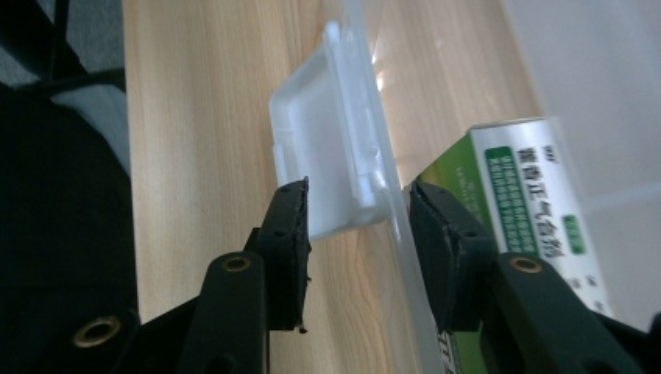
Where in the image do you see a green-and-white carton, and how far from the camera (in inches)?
column 532, row 211, 3.9 inches
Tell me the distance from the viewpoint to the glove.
No glove visible.
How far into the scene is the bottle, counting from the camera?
Not in frame.
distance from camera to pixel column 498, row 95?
~8.4 inches.
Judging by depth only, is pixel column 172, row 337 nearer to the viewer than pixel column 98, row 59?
Yep.
